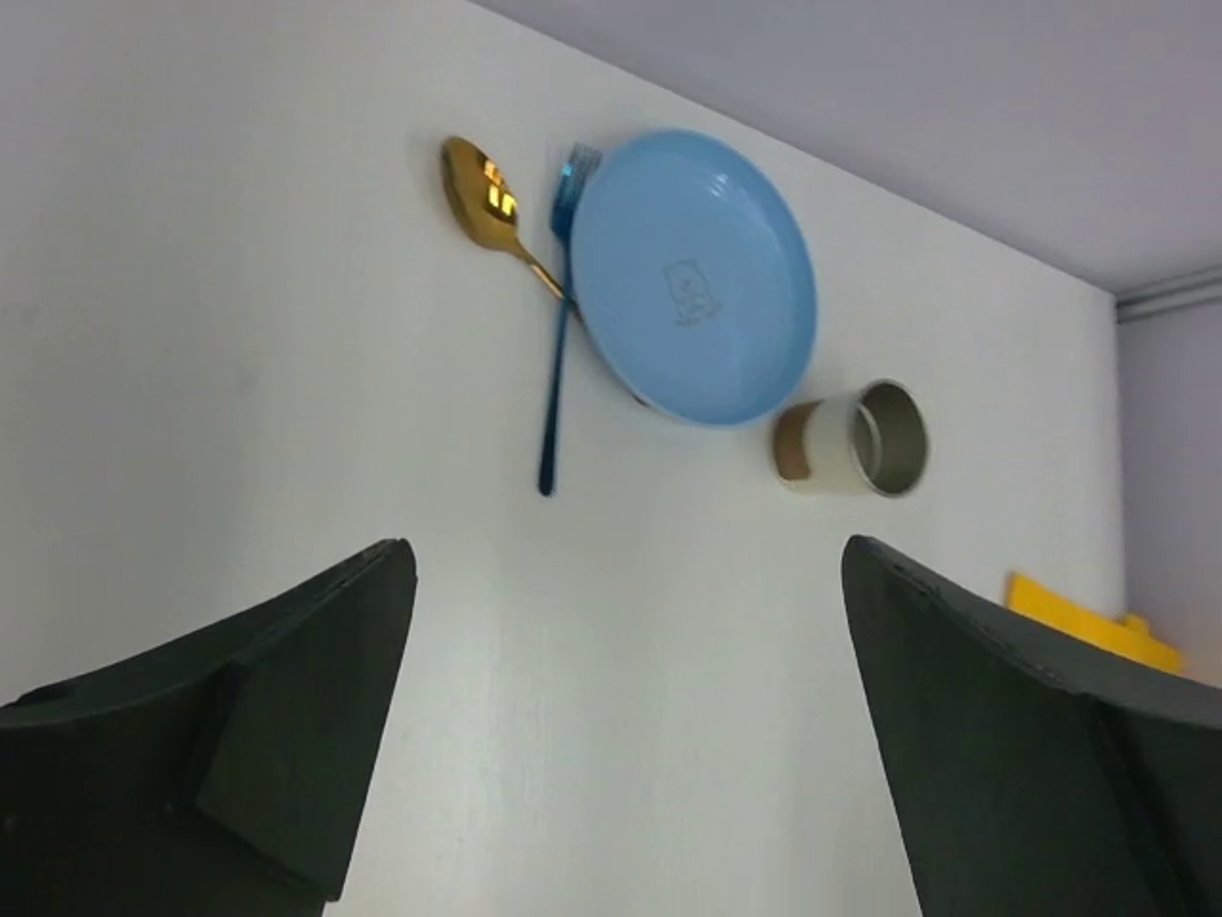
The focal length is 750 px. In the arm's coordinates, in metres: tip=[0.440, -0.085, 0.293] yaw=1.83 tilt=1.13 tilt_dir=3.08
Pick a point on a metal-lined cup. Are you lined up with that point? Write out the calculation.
Metal-lined cup: at (854, 442)
Where the gripper would land, going straight down: (330, 569)
Error right in the image ≈ 0.334 m
Error up in the image ≈ 0.090 m
Image right, in the arm's axes = (cos(yaw), sin(yaw)) = (cos(1.83), sin(1.83)) = (-0.256, 0.967)
Image up, in the arm's axes = (-sin(yaw), cos(yaw)) = (-0.967, -0.256)
Move = error right × image right + error up × image up = 0.334 × (-0.256, 0.967) + 0.090 × (-0.967, -0.256) = (-0.173, 0.300) m
New position = tip + move = (0.440, -0.085) + (-0.173, 0.300) = (0.267, 0.215) m
Length of the move = √((-0.173)² + 0.300²) = 0.346 m
Lined up (within 0.02 m)? 0.346 ≥ 0.02, so no
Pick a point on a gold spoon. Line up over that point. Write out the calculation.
Gold spoon: at (487, 201)
Where the gripper would land, going straight down: (330, 569)
Error right in the image ≈ 0.065 m
Error up in the image ≈ 0.204 m
Image right, in the arm's axes = (cos(yaw), sin(yaw)) = (cos(1.83), sin(1.83)) = (-0.256, 0.967)
Image up, in the arm's axes = (-sin(yaw), cos(yaw)) = (-0.967, -0.256)
Move = error right × image right + error up × image up = 0.065 × (-0.256, 0.967) + 0.204 × (-0.967, -0.256) = (-0.214, 0.011) m
New position = tip + move = (0.440, -0.085) + (-0.214, 0.011) = (0.226, -0.074) m
Length of the move = √((-0.214)² + 0.011²) = 0.214 m
Lined up before the move (within 0.02 m)? 0.214 ≥ 0.02, so no
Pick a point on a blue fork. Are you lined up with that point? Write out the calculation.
Blue fork: at (556, 344)
Where the gripper would land, going straight down: (330, 569)
Error right in the image ≈ 0.123 m
Error up in the image ≈ 0.137 m
Image right, in the arm's axes = (cos(yaw), sin(yaw)) = (cos(1.83), sin(1.83)) = (-0.256, 0.967)
Image up, in the arm's axes = (-sin(yaw), cos(yaw)) = (-0.967, -0.256)
Move = error right × image right + error up × image up = 0.123 × (-0.256, 0.967) + 0.137 × (-0.967, -0.256) = (-0.164, 0.084) m
New position = tip + move = (0.440, -0.085) + (-0.164, 0.084) = (0.276, -0.001) m
Length of the move = √((-0.164)² + 0.084²) = 0.184 m
Lined up (within 0.02 m)? 0.184 ≥ 0.02, so no
